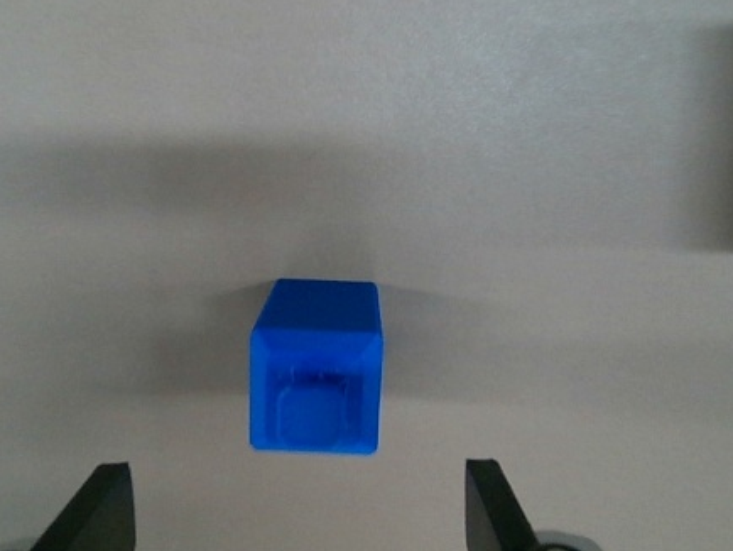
the surface at (674, 435) → the surface at (336, 98) length:
222 mm
the surface at (264, 266) z distance from camera:
291 mm
real distance the surface at (374, 257) to the surface at (264, 266):
49 mm
depth to the surface at (679, 61):
274 mm
the surface at (301, 458) camera depth:
312 mm
direct distance the surface at (301, 458)–the surface at (63, 239):
149 mm
the surface at (374, 257) range from camera:
290 mm
the surface at (63, 239) distance from lens:
287 mm
